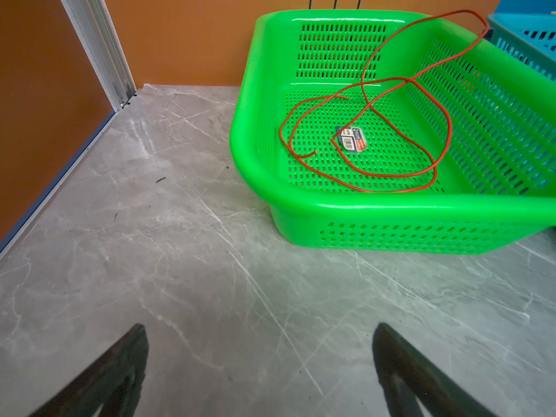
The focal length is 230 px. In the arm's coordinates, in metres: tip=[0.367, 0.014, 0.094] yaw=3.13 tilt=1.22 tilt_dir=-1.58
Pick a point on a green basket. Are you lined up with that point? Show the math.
Green basket: at (521, 172)
Spot straight below the gripper: (261, 375)
Offset right in the picture ≈ 0.219 m
Offset up in the picture ≈ 0.125 m
Picture right, in the arm's axes = (cos(yaw), sin(yaw)) = (cos(3.13), sin(3.13)) = (-1.000, 0.012)
Picture up, in the arm's axes = (-sin(yaw), cos(yaw)) = (-0.012, -1.000)
Move = offset right · picture right + offset up · picture up = 0.219 · (-1.000, 0.012) + 0.125 · (-0.012, -1.000) = (-0.221, -0.122) m
Goal = tip + move = (0.367, 0.014) + (-0.221, -0.122) = (0.146, -0.108) m
Length of the move = √((-0.221)² + (-0.122)²) = 0.252 m
Lined up (within 0.02 m)? 0.252 ≥ 0.02, so no
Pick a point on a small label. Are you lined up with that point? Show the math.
Small label: at (351, 136)
Spot straight below the gripper: (261, 375)
Offset right in the picture ≈ 0.120 m
Offset up in the picture ≈ 0.248 m
Picture right, in the arm's axes = (cos(yaw), sin(yaw)) = (cos(3.13), sin(3.13)) = (-1.000, 0.012)
Picture up, in the arm's axes = (-sin(yaw), cos(yaw)) = (-0.012, -1.000)
Move = offset right · picture right + offset up · picture up = 0.120 · (-1.000, 0.012) + 0.248 · (-0.012, -1.000) = (-0.123, -0.247) m
Goal = tip + move = (0.367, 0.014) + (-0.123, -0.247) = (0.244, -0.233) m
Length of the move = √((-0.123)² + (-0.247)²) = 0.276 m
Lined up (within 0.02 m)? 0.276 ≥ 0.02, so no
